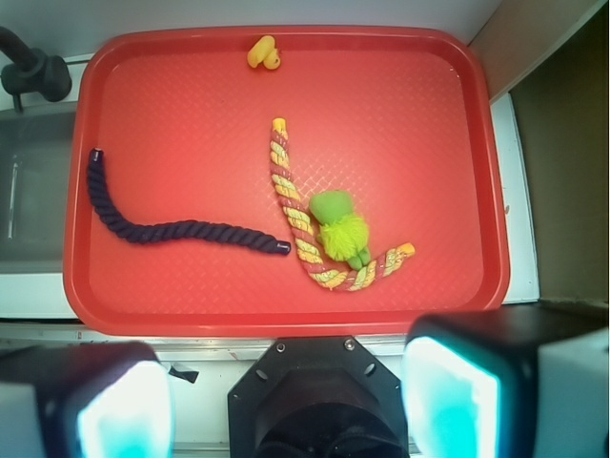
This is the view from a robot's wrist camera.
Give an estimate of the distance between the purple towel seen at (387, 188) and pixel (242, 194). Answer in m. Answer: not in the image
